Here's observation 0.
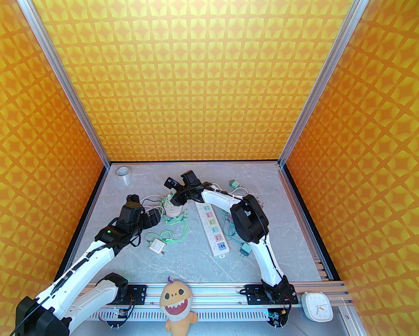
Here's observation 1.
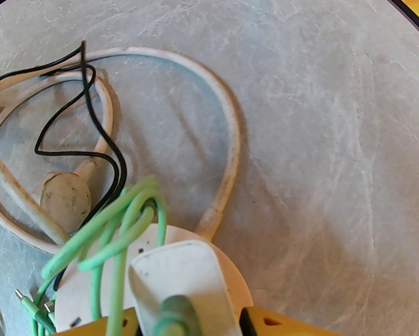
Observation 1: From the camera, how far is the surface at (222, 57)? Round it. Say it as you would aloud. Twenty-three centimetres
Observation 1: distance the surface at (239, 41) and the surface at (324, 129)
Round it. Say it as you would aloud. Eleven centimetres
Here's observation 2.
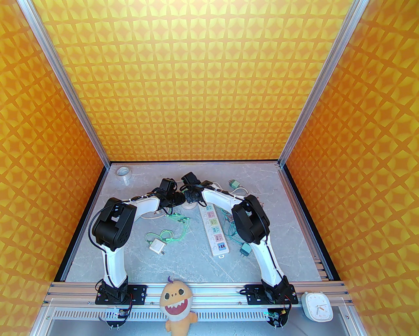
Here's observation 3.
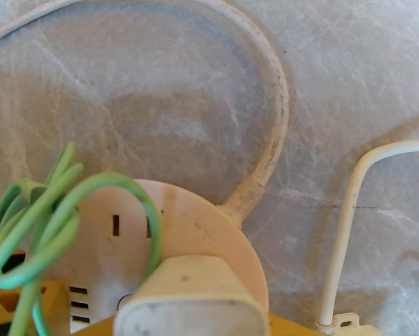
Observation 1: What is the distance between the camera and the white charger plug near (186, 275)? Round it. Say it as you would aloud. Eight centimetres
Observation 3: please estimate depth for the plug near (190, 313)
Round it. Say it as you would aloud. Five centimetres
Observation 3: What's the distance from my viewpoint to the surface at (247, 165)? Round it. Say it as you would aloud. Fourteen centimetres
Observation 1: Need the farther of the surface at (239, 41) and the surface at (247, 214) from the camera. The surface at (239, 41)
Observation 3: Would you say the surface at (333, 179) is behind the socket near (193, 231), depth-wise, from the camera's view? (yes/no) Yes
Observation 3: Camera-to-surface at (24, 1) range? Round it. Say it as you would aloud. Fourteen centimetres
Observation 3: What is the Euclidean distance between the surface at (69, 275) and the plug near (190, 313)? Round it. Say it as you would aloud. Seven centimetres
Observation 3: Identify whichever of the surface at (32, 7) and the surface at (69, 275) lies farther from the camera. The surface at (32, 7)
